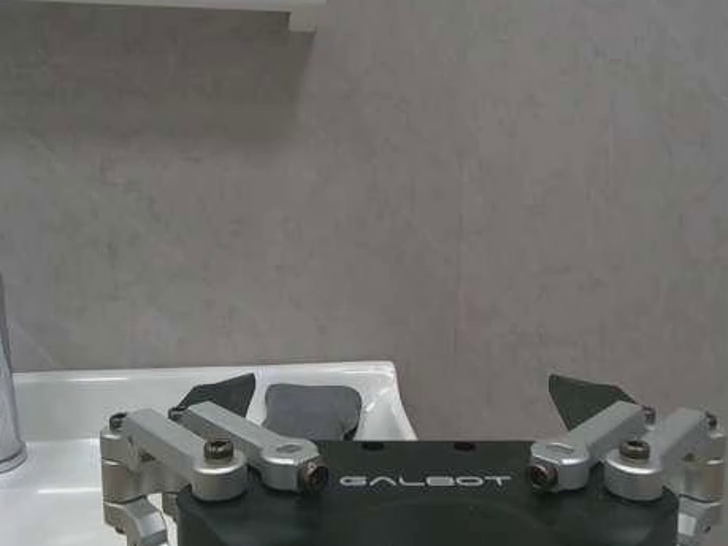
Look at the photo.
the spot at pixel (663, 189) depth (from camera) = 0.735 meters
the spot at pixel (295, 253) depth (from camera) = 0.687 meters
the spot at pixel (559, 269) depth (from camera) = 0.736 meters
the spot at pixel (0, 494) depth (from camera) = 0.571 meters
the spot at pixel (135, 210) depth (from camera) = 0.653 meters
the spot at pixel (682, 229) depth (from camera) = 0.748 meters
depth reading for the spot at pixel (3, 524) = 0.566 meters
